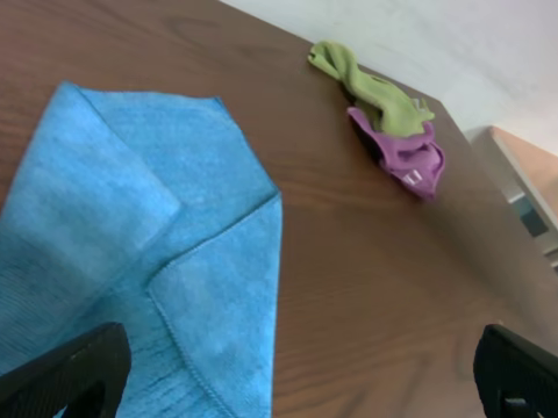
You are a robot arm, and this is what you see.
Input: Does the cloth at 135,243 lie closer than 8 cm to the tips of the claw?
Output: no
